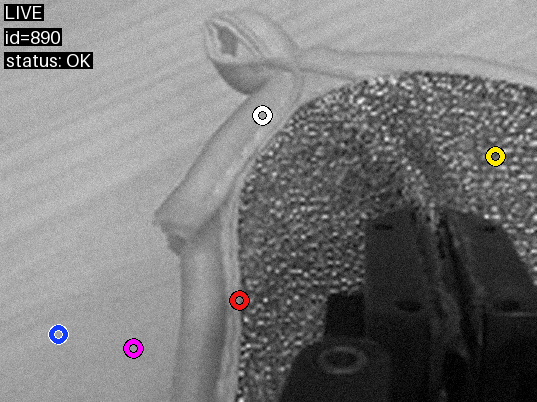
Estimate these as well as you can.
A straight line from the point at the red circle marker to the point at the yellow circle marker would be 69mm long.
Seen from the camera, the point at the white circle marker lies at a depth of 163mm.
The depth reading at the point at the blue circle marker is 181mm.
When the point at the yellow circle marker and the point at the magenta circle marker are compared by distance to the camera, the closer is the point at the yellow circle marker.
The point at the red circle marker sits 142mm from the camera.
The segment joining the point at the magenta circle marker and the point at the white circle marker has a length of 72mm.
